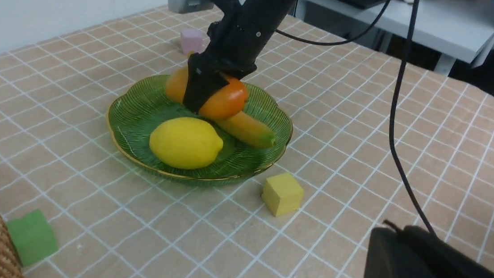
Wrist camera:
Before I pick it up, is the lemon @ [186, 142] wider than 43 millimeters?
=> yes
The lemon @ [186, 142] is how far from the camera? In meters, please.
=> Approximately 0.479 meters.
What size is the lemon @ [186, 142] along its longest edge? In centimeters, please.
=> 9.1 centimeters end to end.
